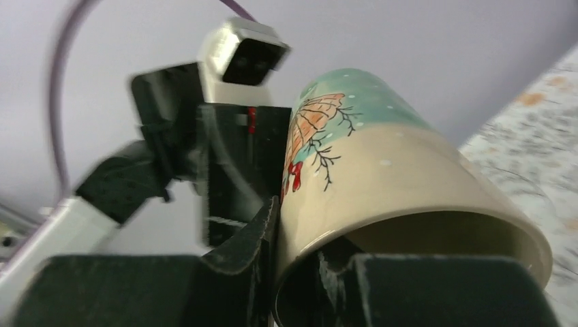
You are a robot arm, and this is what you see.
(1) What is the distance between the camera and the surface at (x=36, y=113)?
Solution: 563 millimeters.
(2) I need to know if the surface at (x=144, y=227) is closer than 300 millimeters to the camera.
Solution: No.
(3) What's the distance to the surface at (x=524, y=51) from the camera position?
Solution: 511 millimeters.
